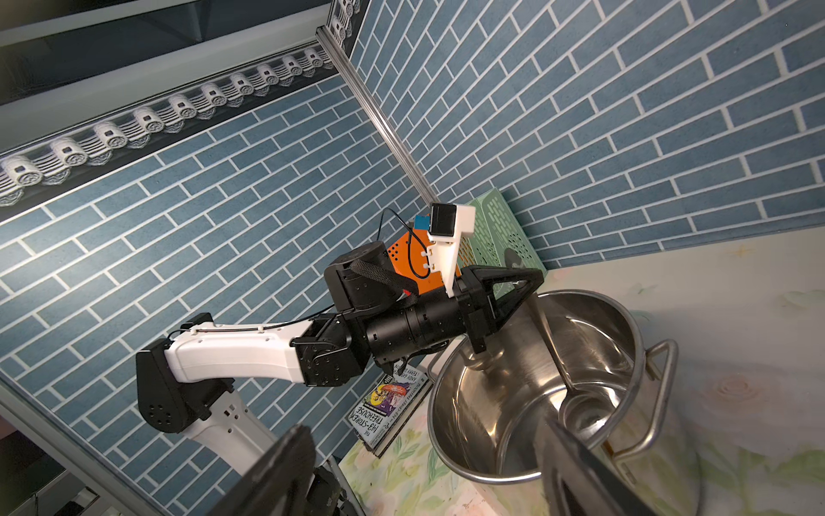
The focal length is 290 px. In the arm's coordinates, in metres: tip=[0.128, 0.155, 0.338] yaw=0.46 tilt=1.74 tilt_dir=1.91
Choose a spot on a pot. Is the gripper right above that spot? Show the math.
Pot: at (496, 391)
Spot straight below the gripper: below the image
Offset right in the image: about -0.029 m
Offset up in the image: about 0.334 m
Image right, in the arm's axes = (cos(yaw), sin(yaw)) = (cos(0.46), sin(0.46)) = (0.896, 0.444)
Image up, in the arm's axes = (-sin(yaw), cos(yaw)) = (-0.444, 0.896)
Move = offset right * image right + offset up * image up = -0.029 * (0.896, 0.444) + 0.334 * (-0.444, 0.896) = (-0.174, 0.286) m
Goal = tip + move = (0.128, 0.155) + (-0.174, 0.286) = (-0.046, 0.441) m
Length of the move = sqrt((-0.174)^2 + 0.286^2) = 0.335 m
Lined up (within 0.02 m)? 0.335 >= 0.02, so no
